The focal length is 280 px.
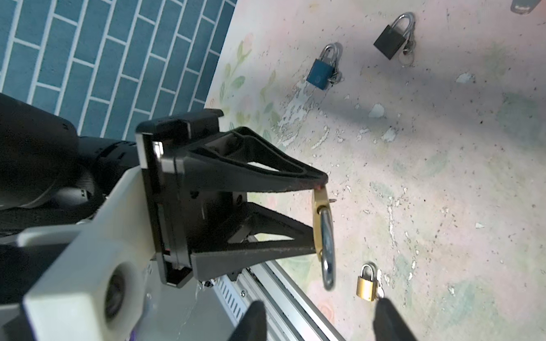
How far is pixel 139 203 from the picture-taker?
17.1 centimetres

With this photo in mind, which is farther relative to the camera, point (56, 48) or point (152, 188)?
point (56, 48)

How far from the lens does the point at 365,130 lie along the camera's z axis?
339mm

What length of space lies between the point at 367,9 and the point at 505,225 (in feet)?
0.980

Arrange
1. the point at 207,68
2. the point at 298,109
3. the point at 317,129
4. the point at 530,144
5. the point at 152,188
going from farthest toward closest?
the point at 207,68 > the point at 298,109 > the point at 317,129 > the point at 530,144 > the point at 152,188

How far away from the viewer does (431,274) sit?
261 mm

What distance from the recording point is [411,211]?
283 mm

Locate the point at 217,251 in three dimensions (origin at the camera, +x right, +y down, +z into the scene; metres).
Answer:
(-0.031, 0.044, 0.175)

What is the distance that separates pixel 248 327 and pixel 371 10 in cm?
39.3

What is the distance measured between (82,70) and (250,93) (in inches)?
13.88

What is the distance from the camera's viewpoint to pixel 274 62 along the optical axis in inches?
20.15

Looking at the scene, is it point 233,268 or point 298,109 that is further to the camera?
point 298,109

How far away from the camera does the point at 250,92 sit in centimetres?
56.1

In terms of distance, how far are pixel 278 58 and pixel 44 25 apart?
437mm

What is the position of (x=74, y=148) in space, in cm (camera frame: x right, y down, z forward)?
(-12.3, -1.4, 19.8)

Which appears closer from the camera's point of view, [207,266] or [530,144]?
[207,266]

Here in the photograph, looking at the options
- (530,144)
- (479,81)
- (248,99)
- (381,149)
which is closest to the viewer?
(530,144)

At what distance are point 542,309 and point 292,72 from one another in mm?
415

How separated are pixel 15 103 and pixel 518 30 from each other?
14.93 inches

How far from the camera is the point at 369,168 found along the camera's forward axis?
330 mm

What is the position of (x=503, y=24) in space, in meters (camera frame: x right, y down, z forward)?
(0.221, -0.131, 0.230)

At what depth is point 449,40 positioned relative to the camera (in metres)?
0.268

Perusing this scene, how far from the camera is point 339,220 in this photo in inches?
14.00
